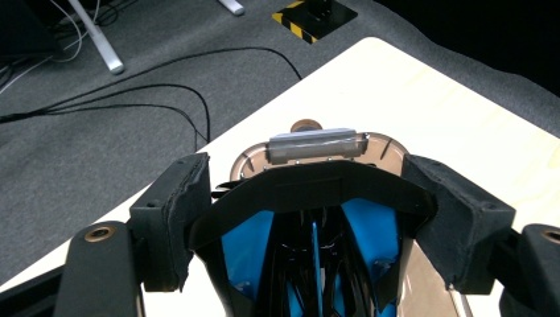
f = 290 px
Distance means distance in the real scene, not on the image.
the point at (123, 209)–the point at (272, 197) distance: 38.2 centimetres
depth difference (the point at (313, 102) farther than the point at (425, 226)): 38.1 centimetres
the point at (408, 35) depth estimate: 146.0 centimetres
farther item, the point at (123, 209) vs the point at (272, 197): the point at (123, 209)
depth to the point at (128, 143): 125.0 centimetres
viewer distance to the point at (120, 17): 174.8 centimetres
